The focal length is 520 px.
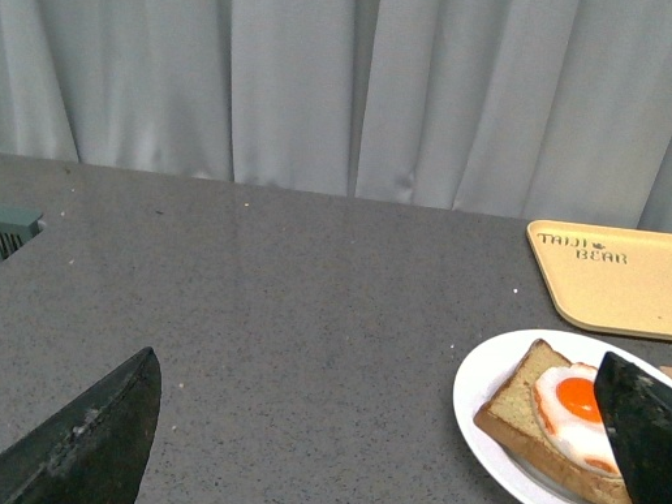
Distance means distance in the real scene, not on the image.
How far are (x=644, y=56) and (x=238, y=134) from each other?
1.681ft

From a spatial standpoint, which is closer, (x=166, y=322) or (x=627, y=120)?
(x=166, y=322)

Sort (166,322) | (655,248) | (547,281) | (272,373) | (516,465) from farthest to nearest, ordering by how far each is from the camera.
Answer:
(655,248)
(547,281)
(166,322)
(272,373)
(516,465)

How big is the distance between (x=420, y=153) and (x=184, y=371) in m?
0.438

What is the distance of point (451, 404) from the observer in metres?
0.431

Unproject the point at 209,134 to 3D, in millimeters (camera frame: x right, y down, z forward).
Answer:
(-184, -170, 757)

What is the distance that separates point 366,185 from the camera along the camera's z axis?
746 mm

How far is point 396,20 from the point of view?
62.3 centimetres

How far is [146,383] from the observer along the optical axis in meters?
0.089

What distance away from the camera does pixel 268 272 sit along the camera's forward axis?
1.927 feet

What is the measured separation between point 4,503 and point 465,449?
0.385 m

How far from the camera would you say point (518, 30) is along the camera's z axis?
60.5 centimetres

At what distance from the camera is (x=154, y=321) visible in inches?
19.75

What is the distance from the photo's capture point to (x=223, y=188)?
779mm

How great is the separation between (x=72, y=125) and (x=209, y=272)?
40.3cm

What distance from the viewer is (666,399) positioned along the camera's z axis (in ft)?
0.269

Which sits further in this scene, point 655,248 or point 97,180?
point 97,180

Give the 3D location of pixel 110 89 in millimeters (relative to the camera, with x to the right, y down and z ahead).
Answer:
(-327, -235, 751)

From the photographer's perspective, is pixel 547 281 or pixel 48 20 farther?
pixel 48 20

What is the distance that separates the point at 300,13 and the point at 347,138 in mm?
166

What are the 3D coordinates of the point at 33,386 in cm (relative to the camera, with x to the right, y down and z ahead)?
(-25.1, 11.1, 42.0)

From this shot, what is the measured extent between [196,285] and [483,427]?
326mm

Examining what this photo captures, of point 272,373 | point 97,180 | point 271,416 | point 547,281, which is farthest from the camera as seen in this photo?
point 97,180
